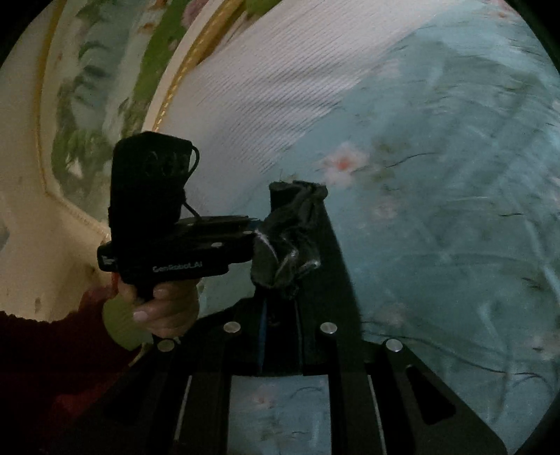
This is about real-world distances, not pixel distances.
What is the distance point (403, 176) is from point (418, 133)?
0.070 metres

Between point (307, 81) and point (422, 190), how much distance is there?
1.106 ft

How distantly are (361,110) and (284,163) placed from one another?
22.0 centimetres

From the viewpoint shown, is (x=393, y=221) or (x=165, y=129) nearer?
(x=393, y=221)

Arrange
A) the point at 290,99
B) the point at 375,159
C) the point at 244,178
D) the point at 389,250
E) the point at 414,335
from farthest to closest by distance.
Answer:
the point at 244,178 → the point at 290,99 → the point at 375,159 → the point at 389,250 → the point at 414,335

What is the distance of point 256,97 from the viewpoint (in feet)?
1.389

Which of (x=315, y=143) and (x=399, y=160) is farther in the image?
(x=315, y=143)

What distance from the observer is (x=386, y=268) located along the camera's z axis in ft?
0.767

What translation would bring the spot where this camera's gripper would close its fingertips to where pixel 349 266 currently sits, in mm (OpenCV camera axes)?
(96, 13, 152)

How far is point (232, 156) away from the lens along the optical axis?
1.737ft

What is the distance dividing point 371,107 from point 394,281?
0.308 m

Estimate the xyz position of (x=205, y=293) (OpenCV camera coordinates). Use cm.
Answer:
(-21.3, 18.8, 60.1)

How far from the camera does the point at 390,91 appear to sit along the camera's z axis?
0.964 ft

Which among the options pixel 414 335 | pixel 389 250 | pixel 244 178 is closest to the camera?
pixel 414 335

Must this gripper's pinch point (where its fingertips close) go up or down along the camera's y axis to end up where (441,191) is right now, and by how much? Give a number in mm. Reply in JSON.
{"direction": "up", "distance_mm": 79}

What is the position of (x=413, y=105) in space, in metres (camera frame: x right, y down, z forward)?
(0.209, -0.192, 0.246)

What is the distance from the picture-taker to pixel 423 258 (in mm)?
198

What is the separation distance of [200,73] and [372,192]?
1.601 ft

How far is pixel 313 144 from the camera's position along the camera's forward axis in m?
0.444

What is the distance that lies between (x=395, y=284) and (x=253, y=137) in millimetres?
440

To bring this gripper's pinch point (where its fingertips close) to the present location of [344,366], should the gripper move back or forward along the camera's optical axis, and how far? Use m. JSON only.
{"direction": "back", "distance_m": 0.071}

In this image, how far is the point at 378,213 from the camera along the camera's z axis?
0.911 feet

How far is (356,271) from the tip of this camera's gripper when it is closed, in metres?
0.173

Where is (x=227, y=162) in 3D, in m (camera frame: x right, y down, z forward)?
(-0.131, -0.175, 0.541)

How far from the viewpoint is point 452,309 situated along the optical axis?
156 millimetres

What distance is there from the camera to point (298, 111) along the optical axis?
0.438 m

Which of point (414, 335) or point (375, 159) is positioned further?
point (375, 159)
